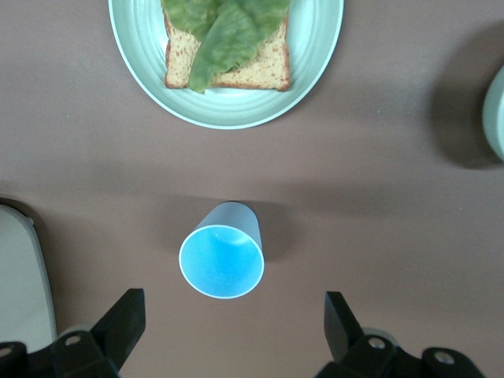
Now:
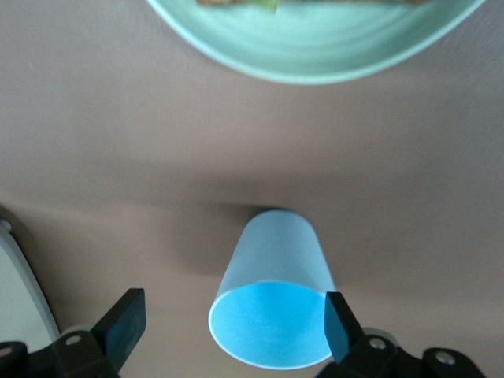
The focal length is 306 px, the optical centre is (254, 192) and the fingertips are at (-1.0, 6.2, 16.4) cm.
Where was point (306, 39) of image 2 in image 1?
[226, 106]
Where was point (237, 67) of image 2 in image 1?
[187, 120]
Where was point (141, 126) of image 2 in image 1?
[132, 153]
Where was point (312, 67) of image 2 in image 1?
[230, 120]
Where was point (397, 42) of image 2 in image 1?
[274, 108]
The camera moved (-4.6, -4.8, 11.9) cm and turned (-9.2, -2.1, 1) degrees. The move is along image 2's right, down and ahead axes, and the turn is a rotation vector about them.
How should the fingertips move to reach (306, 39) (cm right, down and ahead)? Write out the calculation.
In image 1: (226, 106)
Lens distortion: small
Corrected for the turn = (226, 106) rotated by (9.2, 2.1, -1) degrees = (234, 51)
Parallax in x = 234 - 306 = -72 px
Pixels from centre = 234 - 254 = -20 px
Depth = (focal length · move right - pixels from centre · move ahead) / parallax = (306 · (-4.6) - (-20) · 11.9) / (-72) = (-1407.6 - (-238)) / (-72) = -1169.6 / (-72) = 16.2 cm
Right of the camera = (x - centre x) · depth / focal length = (306 - 254) · 16.2 / 306 = 2.8 cm
Down from the camera = (y - centre y) · depth / focal length = (39 - 192) · 16.2 / 306 = -8.1 cm
Offset = (right, down, depth) - fingertips = (2.8, -8.1, 16.2) - (-1.0, 6.2, 16.4) = (3.8, -14.3, -0.2) cm
Between the fingers? no
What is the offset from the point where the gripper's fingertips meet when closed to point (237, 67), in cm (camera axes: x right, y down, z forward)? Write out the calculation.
In image 1: (187, 120)
Lens distortion: small
Corrected for the turn = (187, 120) rotated by (9.2, 2.1, -1) degrees = (194, 68)
Parallax in x = 194 - 237 = -43 px
Pixels from centre = 194 - 254 = -60 px
Depth = (focal length · move right - pixels from centre · move ahead) / parallax = (306 · (-4.6) - (-60) · 11.9) / (-43) = (-1407.6 - (-714)) / (-43) = -693.6 / (-43) = 16.1 cm
Right of the camera = (x - centre x) · depth / focal length = (237 - 254) · 16.1 / 306 = -0.9 cm
Down from the camera = (y - centre y) · depth / focal length = (67 - 192) · 16.1 / 306 = -6.6 cm
Offset = (right, down, depth) - fingertips = (-0.9, -6.6, 16.1) - (-1.0, 6.2, 16.4) = (0.1, -12.8, -0.3) cm
Between the fingers? no
